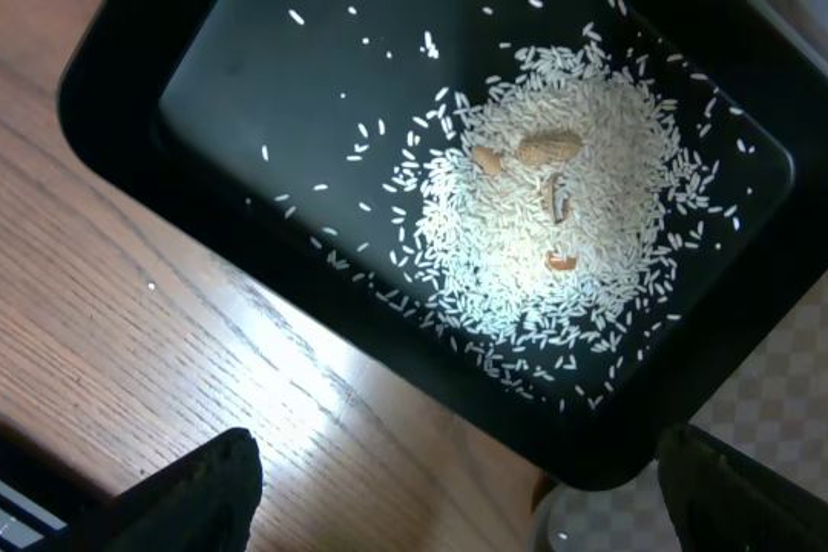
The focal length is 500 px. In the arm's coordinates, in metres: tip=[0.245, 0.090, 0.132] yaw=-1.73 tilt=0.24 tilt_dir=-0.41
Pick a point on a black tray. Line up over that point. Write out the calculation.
Black tray: pixel (161, 137)
Spot straight below the gripper: (436, 282)
Gap right in the picture ≈ -0.119 m
Gap up in the picture ≈ 0.065 m
Picture right, in the arm's axes = (cos(yaw), sin(yaw)) = (cos(-1.73), sin(-1.73)) = (-0.159, -0.987)
Picture up, in the arm's axes = (-sin(yaw), cos(yaw)) = (0.987, -0.159)
Move = gap right * picture right + gap up * picture up = -0.119 * (-0.159, -0.987) + 0.065 * (0.987, -0.159) = (0.083, 0.107) m
Target = tip + move = (0.245, 0.090) + (0.083, 0.107) = (0.328, 0.197) m
Distance to move = sqrt(0.083^2 + 0.107^2) = 0.135 m
Lined up to begin with (within 0.02 m)? 0.135 >= 0.02, so no
